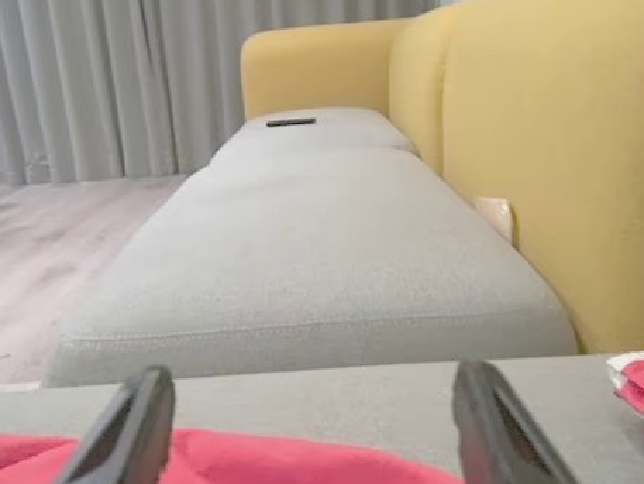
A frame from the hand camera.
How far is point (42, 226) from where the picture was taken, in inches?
approximately 112.9 inches

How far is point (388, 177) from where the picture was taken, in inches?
approximately 48.9 inches

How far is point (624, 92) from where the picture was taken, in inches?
approximately 25.7 inches

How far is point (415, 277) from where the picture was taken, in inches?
approximately 29.1 inches

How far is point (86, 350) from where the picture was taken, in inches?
approximately 27.0 inches

